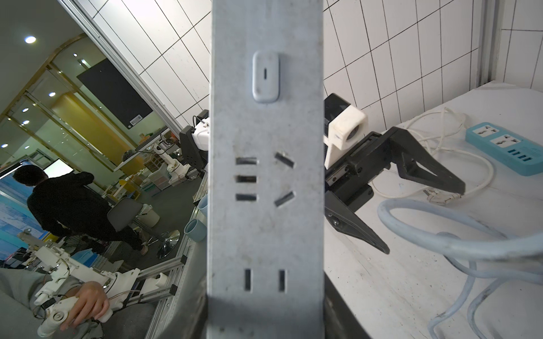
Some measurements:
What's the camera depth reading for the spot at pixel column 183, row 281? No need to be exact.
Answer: Approx. 72 cm.
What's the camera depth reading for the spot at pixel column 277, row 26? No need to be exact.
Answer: Approx. 8 cm.
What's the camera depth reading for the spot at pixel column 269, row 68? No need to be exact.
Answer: Approx. 8 cm.
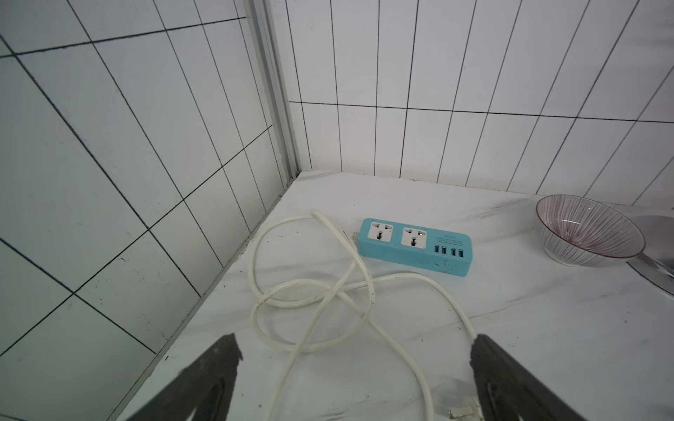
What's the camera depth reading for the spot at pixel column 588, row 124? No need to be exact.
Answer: Approx. 37 cm.
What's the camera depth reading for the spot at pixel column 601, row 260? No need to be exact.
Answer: Approx. 28 cm.
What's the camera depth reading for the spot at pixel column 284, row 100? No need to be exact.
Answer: Approx. 46 cm.
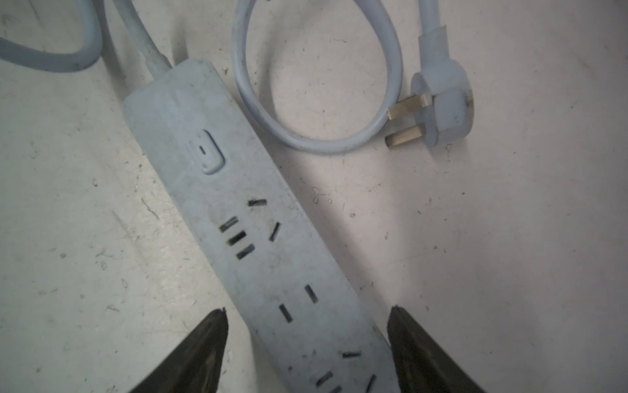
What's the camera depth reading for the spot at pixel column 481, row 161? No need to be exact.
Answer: Approx. 14 cm.
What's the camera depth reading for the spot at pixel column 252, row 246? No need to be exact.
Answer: Approx. 9 cm.
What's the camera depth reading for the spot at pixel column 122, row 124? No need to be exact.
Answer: Approx. 12 cm.
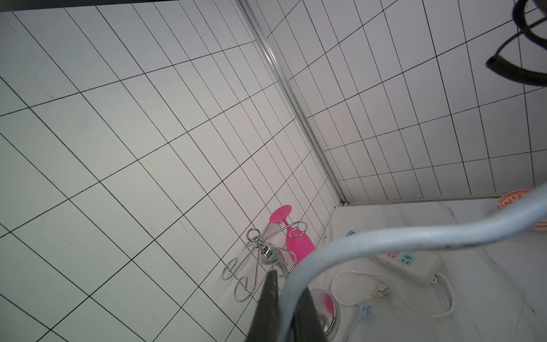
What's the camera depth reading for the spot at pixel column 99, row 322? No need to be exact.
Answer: Approx. 36 cm.
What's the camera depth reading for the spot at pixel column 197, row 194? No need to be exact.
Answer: Approx. 52 cm.
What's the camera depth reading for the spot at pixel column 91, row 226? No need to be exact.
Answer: Approx. 37 cm.
